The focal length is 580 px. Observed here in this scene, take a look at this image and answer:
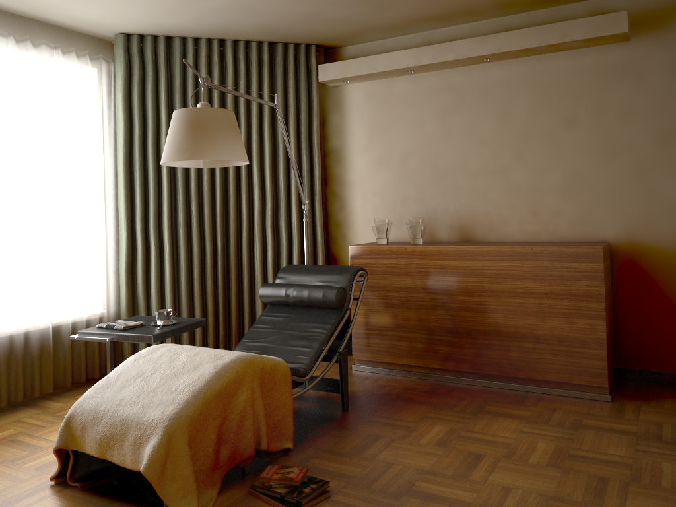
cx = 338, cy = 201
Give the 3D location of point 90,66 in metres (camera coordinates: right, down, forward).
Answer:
(-1.76, -0.96, 4.15)

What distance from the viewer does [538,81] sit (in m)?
3.97

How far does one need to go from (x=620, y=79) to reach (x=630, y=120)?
10.7 inches

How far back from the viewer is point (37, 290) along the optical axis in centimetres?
369

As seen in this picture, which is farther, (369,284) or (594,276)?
(369,284)

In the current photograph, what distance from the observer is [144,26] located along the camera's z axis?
4.07 meters

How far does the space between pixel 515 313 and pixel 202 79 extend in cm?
231

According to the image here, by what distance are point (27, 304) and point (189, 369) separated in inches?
68.2

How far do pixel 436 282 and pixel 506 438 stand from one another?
47.0 inches

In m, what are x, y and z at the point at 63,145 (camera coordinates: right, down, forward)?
(-1.83, -0.37, 3.88)

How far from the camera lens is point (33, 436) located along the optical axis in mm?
3099

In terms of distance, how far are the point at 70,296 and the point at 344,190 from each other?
2.14 metres

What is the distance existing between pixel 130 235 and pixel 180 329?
1187mm

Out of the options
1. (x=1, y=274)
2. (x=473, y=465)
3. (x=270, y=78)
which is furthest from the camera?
(x=270, y=78)

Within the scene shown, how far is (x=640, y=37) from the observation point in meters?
3.67

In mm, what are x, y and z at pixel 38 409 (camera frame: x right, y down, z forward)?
(-1812, 1263, 3530)

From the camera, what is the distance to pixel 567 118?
153 inches

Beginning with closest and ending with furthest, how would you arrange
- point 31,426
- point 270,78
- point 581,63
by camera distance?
point 31,426
point 581,63
point 270,78

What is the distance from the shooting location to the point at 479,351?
372 cm

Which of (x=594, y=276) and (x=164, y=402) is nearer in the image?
(x=164, y=402)

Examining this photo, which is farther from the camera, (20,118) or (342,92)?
(342,92)

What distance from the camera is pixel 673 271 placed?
357cm

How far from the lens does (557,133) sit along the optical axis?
12.8ft
